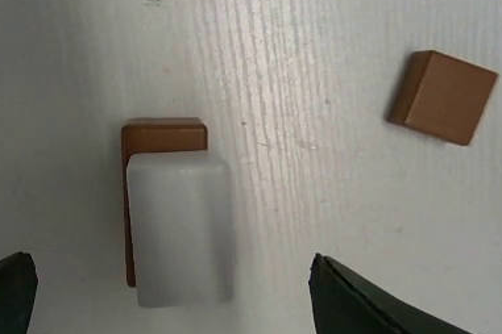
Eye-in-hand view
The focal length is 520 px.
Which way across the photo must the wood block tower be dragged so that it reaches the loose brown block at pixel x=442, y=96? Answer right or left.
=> right
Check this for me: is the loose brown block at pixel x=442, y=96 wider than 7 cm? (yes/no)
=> no
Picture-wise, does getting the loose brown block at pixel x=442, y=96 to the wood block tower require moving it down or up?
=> down
